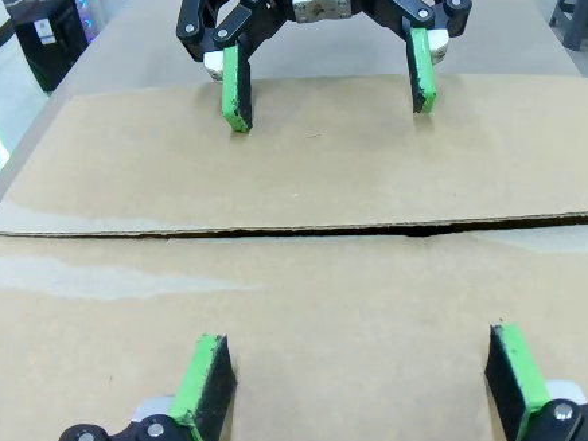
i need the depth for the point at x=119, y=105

About 281 mm

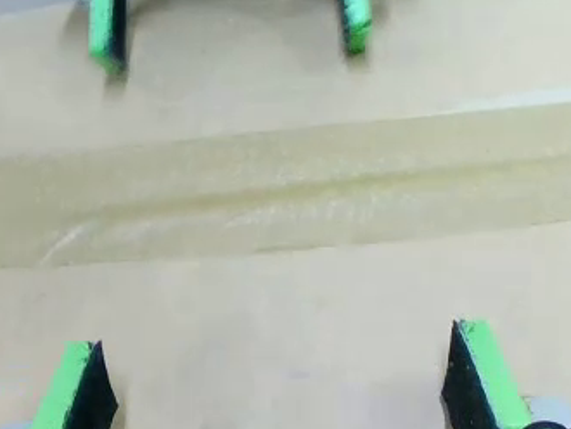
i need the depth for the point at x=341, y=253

About 182 mm

